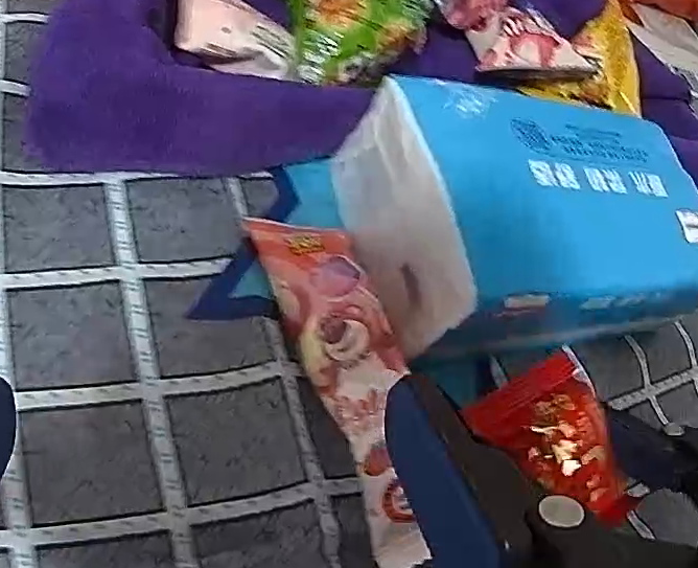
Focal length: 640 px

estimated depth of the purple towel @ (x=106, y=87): 18.5 centimeters
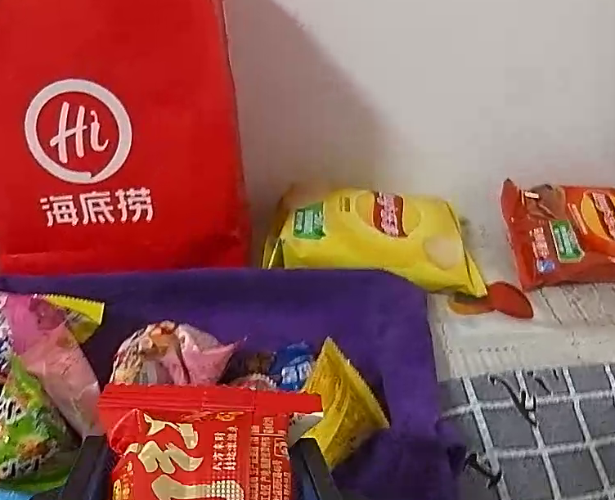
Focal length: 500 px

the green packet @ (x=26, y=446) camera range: 23.0 centimeters
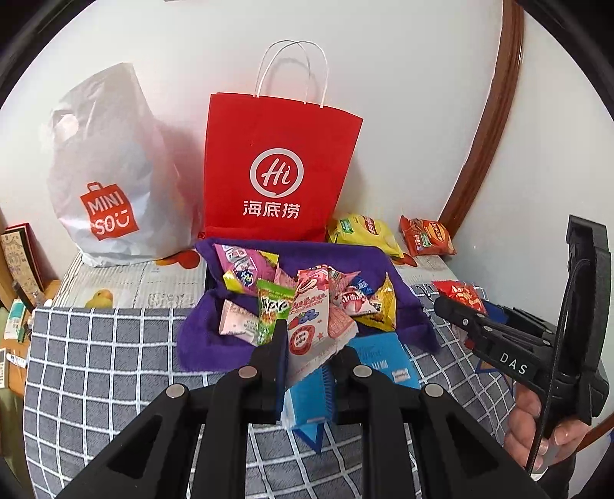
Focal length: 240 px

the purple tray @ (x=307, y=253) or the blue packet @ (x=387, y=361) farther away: the purple tray
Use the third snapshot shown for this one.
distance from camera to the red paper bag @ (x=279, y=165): 33.6 centimeters
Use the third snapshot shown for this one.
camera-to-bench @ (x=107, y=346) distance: 21.4 centimeters
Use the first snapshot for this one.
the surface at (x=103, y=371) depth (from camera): 17.3 centimeters
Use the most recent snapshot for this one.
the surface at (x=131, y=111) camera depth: 18.3 centimeters
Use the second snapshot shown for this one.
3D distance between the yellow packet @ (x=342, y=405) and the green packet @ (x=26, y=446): 17.8 centimeters
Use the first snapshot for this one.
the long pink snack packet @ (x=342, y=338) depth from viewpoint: 19.3 centimeters
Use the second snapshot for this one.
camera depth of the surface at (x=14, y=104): 31.4 centimeters
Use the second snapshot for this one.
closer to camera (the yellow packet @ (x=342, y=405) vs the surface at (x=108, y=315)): the yellow packet @ (x=342, y=405)
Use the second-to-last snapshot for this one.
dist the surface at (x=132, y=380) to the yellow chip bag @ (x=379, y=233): 24.3 centimeters
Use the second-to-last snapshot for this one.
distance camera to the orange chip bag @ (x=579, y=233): 44.8 centimeters
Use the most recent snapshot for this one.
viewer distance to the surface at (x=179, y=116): 31.4 centimeters
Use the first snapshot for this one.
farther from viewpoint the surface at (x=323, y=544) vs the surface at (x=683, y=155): the surface at (x=683, y=155)
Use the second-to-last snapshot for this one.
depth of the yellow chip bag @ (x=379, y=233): 42.7 centimeters
